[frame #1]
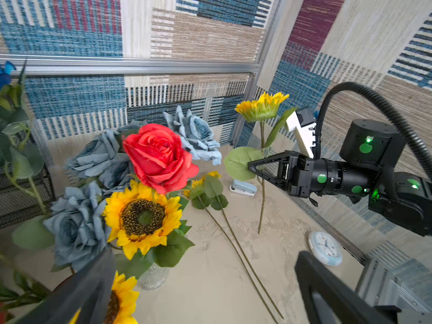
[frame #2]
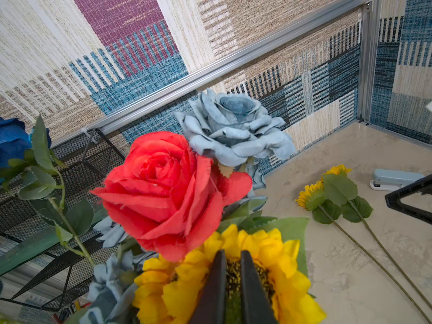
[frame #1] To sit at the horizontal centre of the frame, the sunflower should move right.
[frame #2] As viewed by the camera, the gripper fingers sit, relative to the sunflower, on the left.
